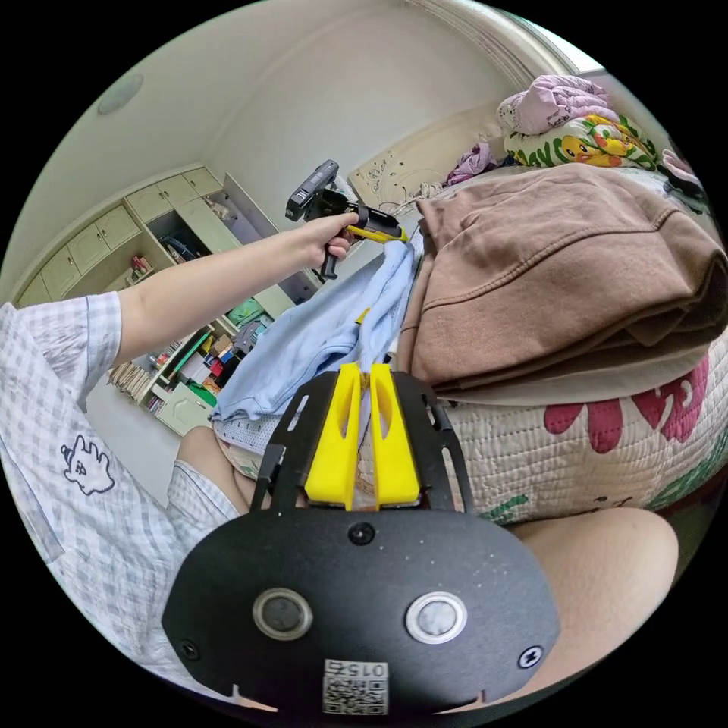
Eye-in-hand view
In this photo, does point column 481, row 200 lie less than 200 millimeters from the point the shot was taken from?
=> no
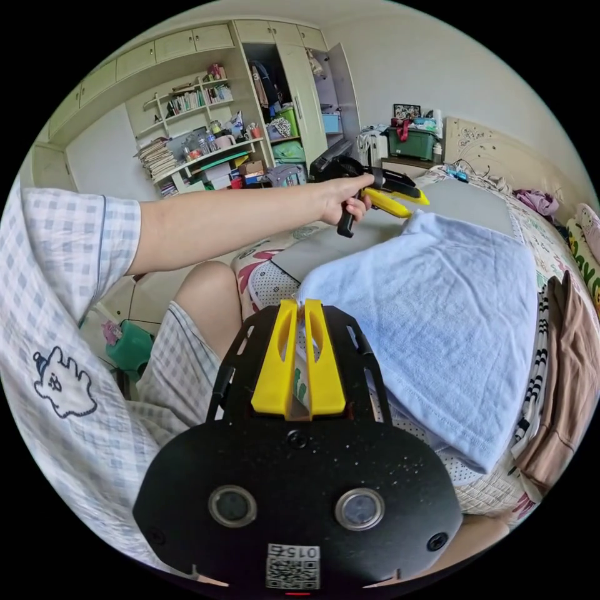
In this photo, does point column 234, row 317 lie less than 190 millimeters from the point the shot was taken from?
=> no
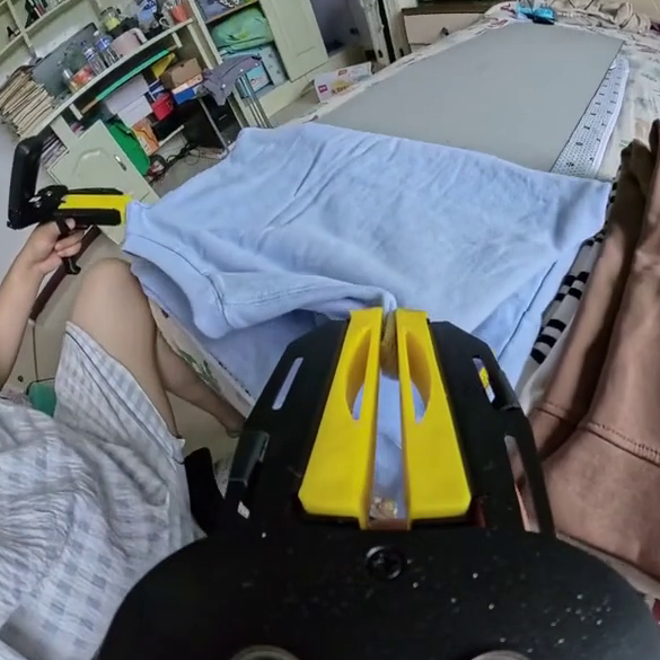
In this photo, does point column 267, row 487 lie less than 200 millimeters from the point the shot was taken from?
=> yes
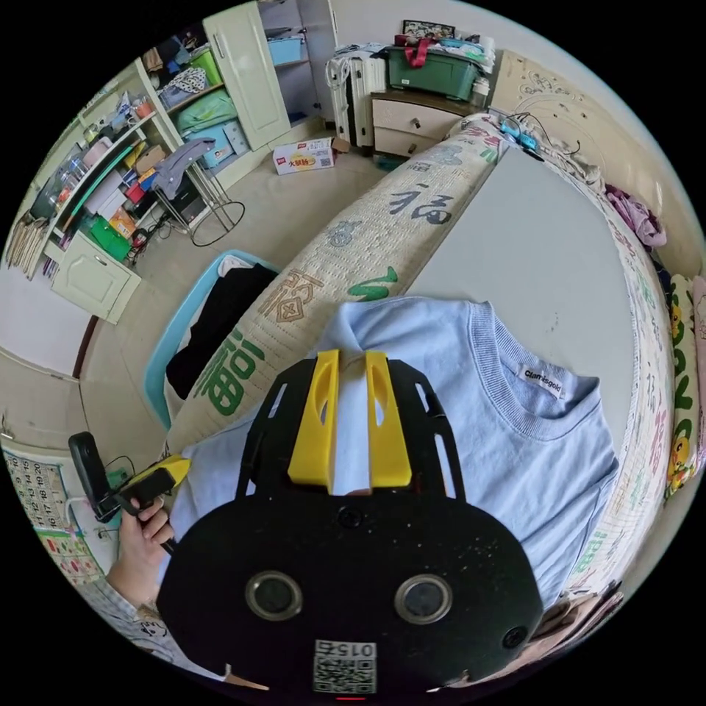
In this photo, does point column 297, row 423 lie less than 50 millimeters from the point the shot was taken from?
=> no
